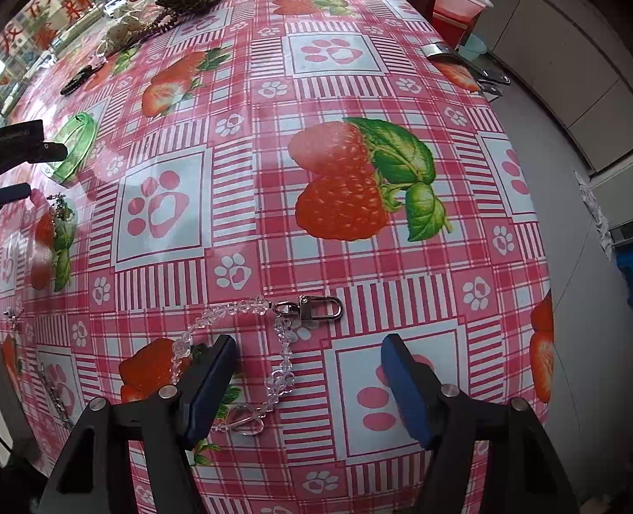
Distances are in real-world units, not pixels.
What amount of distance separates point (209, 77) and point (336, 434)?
261 mm

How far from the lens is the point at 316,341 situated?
0.122 meters

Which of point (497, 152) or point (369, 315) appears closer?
point (369, 315)

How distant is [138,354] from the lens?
0.119m

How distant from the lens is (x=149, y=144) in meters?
0.148

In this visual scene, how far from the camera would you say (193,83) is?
0.161 m

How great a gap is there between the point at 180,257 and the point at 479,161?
7.76 inches

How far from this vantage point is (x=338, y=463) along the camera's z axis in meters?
0.107

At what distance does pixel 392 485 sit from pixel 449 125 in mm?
233

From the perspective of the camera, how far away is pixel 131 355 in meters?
0.119

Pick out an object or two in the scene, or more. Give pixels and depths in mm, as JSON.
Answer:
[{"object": "silver lobster clasp", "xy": [305, 308], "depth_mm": 121}]

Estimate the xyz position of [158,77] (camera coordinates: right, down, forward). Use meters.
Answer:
(-0.145, -0.173, 0.168)

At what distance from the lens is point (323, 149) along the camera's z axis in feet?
0.469

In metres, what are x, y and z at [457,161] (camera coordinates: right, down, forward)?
(0.090, -0.062, 0.142)

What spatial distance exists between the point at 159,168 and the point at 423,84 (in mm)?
201

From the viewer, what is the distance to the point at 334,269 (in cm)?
12.9

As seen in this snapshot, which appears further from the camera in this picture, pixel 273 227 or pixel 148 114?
pixel 148 114

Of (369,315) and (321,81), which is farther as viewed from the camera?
(321,81)
